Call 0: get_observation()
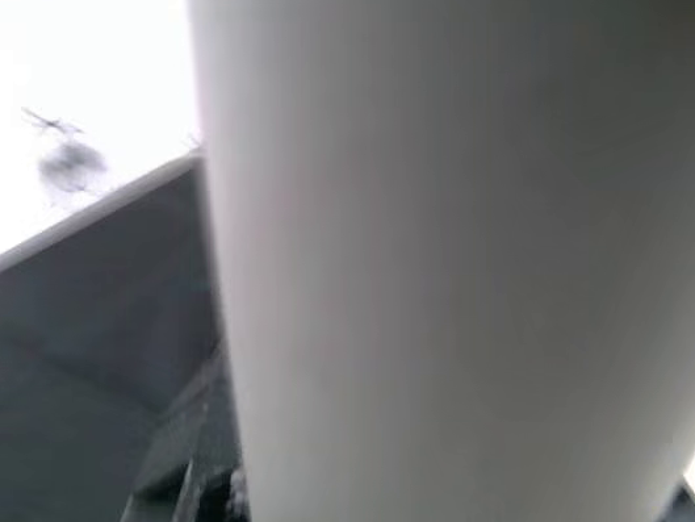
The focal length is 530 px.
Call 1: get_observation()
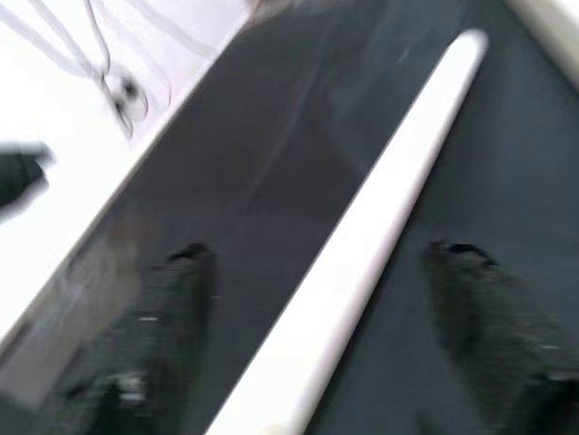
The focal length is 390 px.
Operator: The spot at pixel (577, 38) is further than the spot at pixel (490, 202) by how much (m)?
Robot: by 0.033 meters
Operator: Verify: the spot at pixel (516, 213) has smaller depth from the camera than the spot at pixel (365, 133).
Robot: yes
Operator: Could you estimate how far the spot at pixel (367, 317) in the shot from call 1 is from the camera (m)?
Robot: Estimated at 0.197 meters.
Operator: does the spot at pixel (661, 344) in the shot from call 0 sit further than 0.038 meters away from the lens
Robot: yes
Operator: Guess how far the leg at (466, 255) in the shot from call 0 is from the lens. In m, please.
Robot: The camera is 0.045 meters from the leg at (466, 255) in the shot from call 0.
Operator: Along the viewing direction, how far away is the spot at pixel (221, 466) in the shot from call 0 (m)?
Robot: Depth: 0.067 meters.
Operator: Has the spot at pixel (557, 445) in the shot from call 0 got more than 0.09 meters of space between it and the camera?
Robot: no
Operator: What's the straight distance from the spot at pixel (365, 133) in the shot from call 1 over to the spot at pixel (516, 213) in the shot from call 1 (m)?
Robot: approx 0.117 meters
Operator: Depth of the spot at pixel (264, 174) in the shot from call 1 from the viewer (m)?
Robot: Its depth is about 0.294 meters.
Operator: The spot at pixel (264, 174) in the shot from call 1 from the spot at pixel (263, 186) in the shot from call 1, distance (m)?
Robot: roughly 0.013 meters
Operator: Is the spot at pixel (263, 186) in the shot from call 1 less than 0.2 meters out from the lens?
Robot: no
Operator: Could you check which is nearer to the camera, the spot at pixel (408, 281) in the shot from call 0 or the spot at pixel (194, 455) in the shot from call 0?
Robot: The spot at pixel (408, 281) in the shot from call 0.
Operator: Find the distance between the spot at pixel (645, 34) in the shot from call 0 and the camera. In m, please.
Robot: I'd estimate 0.039 meters.
